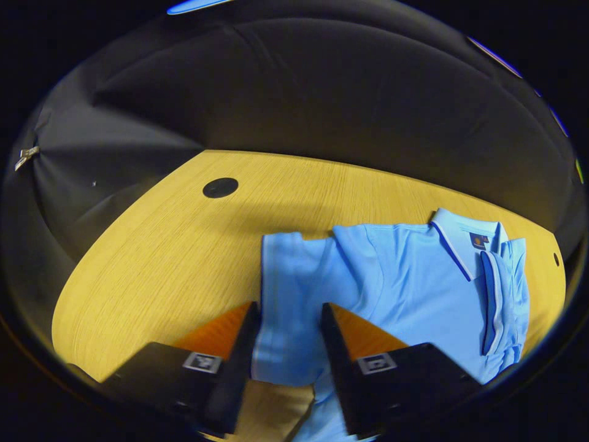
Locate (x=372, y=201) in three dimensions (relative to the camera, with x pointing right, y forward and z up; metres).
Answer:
(0.102, 0.248, 0.029)

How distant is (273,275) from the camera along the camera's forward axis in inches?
6.51

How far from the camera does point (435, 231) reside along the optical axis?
205 mm

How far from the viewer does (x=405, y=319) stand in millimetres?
126

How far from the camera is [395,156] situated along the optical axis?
25.8cm

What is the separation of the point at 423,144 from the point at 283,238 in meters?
0.240

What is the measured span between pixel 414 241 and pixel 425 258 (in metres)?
0.027

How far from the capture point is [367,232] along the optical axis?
0.656 ft

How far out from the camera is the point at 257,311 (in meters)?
0.139

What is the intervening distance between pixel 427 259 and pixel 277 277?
15.8 cm

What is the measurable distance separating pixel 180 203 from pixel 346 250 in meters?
0.227

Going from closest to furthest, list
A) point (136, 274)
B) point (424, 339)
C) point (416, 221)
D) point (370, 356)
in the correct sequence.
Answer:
point (370, 356) → point (424, 339) → point (136, 274) → point (416, 221)

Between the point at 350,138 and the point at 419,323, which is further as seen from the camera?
the point at 350,138

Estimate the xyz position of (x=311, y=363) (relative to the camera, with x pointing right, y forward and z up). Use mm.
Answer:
(12, 108, -117)

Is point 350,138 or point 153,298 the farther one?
point 350,138

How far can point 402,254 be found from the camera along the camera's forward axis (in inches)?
7.20

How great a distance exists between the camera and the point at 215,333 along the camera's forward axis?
0.299ft

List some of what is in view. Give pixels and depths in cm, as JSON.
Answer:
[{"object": "booth wall", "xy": [298, 99], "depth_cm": 21.4}, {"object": "flat woven-looking collar", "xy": [455, 236], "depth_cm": 19.2}, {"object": "shirt", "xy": [421, 288], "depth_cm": 14.9}]
